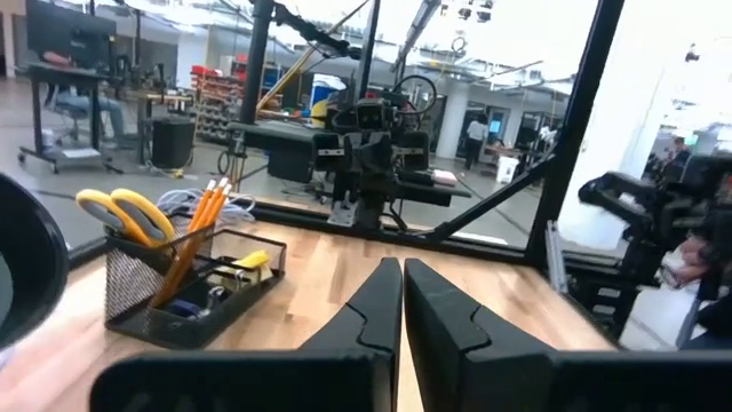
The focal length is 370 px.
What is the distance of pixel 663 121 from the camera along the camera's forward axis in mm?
3347

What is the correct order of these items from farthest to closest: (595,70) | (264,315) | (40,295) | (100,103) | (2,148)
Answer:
(100,103) > (2,148) > (595,70) > (264,315) > (40,295)

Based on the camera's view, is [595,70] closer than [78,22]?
Yes

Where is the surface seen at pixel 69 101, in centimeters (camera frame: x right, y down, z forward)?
(-276.8, -99.8, 337.8)

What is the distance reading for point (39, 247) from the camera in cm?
21.6

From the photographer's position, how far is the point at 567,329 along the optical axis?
1.751ft

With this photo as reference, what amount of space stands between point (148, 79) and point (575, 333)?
4.320 meters

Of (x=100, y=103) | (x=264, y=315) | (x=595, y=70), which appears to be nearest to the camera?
(x=264, y=315)

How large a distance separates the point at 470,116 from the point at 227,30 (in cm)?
271.7

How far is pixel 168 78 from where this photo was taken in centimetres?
377.1

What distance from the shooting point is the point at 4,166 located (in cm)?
249.6

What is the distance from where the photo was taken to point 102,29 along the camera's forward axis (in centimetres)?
341.9

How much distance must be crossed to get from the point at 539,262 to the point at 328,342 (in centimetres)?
81.0

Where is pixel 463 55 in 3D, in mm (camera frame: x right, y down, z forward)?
(971, -1579, 3783)

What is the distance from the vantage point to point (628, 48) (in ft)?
10.440

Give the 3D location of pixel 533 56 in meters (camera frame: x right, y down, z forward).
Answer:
(1.675, -1.556, 3.746)

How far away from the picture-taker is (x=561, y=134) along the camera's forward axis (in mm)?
698

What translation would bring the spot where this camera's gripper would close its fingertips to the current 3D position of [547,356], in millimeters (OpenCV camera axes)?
(8, -4, -73)

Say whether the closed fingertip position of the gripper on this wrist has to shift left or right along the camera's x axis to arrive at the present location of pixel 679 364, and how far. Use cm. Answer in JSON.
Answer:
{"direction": "right", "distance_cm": 1.9}

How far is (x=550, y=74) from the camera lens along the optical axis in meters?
3.787

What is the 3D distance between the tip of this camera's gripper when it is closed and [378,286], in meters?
0.027

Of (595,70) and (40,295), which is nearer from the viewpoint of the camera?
(40,295)

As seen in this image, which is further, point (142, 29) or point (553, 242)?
point (142, 29)

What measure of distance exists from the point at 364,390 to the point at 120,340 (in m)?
0.420

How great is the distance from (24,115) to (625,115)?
5.610m

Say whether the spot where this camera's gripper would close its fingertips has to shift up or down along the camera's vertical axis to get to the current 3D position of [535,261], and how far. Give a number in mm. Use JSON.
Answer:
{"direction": "down", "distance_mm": 91}

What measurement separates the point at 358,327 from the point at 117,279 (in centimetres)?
40.4
